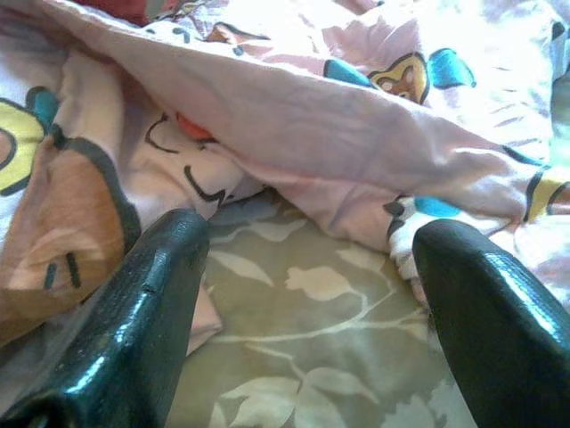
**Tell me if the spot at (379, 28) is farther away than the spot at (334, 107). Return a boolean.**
True

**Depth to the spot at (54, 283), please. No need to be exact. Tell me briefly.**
Roughly 168 mm.

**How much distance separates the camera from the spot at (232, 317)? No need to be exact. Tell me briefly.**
I'd say 218 mm.

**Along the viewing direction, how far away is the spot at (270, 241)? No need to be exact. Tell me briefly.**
About 244 mm.

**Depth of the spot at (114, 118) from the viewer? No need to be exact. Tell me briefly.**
That's 220 mm.

